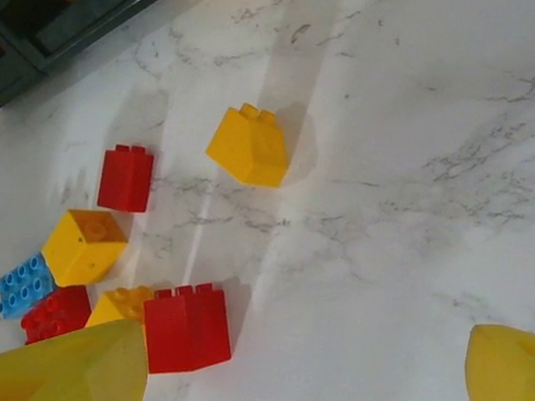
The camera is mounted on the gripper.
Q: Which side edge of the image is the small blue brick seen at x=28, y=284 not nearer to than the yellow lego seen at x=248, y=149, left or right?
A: Right
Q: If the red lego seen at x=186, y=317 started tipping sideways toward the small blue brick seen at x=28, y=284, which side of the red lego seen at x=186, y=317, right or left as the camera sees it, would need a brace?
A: Left
